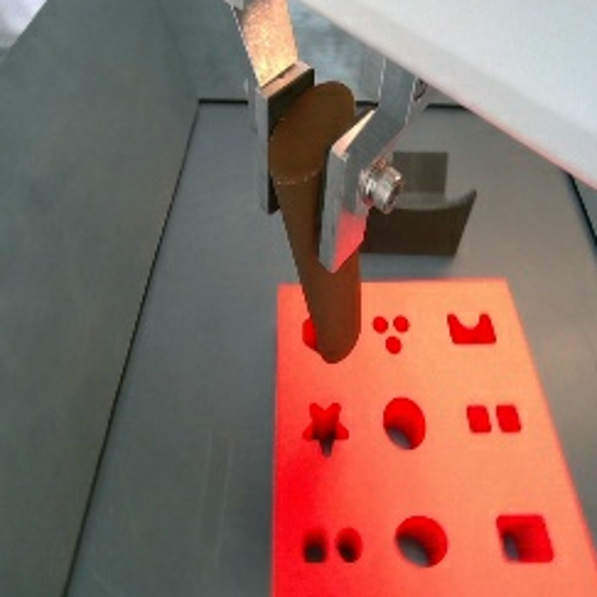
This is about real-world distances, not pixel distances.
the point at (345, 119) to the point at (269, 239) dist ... 14 inches
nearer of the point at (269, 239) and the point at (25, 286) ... the point at (25, 286)
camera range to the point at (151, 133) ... 20 inches
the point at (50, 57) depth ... 16 inches
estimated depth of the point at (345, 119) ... 5 inches
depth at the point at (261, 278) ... 18 inches
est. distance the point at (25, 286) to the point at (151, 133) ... 9 inches
